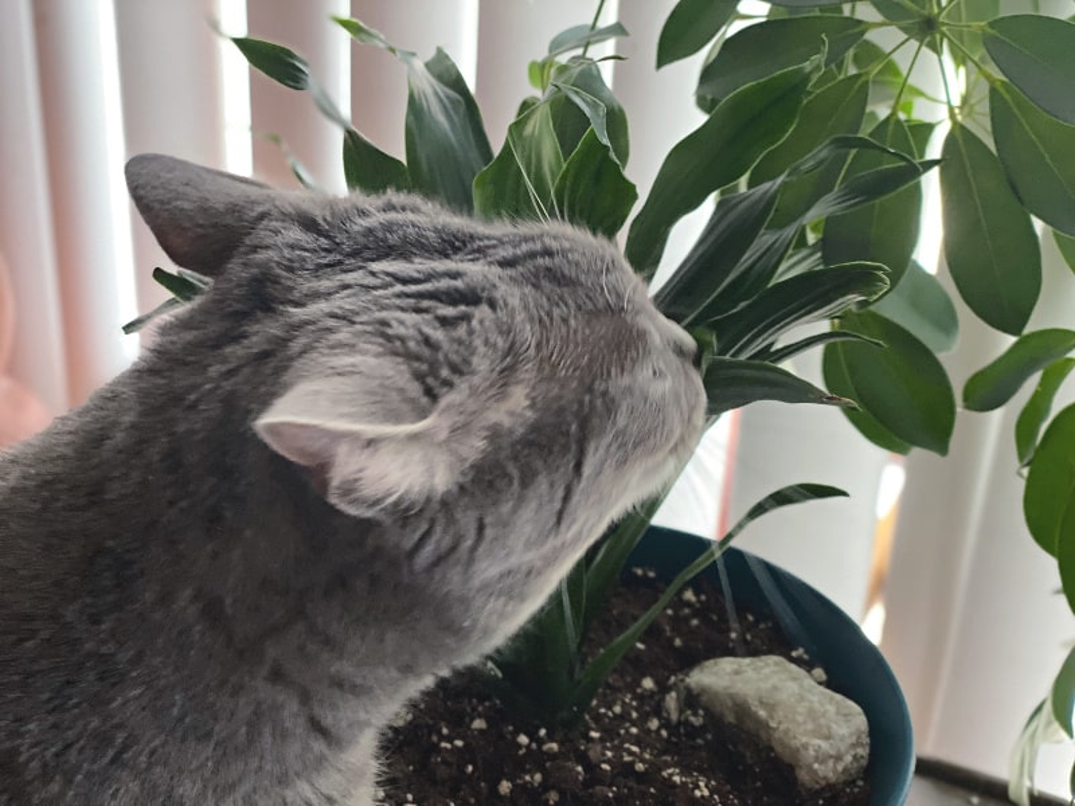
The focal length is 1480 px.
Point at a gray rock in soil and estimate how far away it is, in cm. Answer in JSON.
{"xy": [786, 715], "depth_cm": 53.2}
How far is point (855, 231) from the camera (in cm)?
51.6
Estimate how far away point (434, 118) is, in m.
0.52
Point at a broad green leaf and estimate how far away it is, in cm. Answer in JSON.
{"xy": [681, 580], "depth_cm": 52.6}
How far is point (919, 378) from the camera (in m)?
0.53
